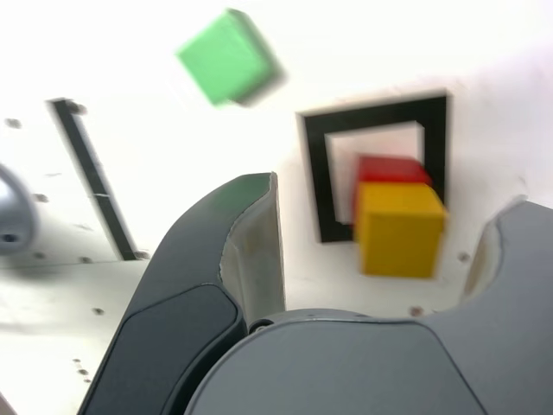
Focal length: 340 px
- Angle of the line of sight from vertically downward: 28°
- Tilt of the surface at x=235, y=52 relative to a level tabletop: 1°
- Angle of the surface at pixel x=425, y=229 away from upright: 87°
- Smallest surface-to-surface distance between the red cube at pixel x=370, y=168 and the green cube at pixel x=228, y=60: 8.0 cm
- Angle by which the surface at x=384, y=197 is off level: 86°
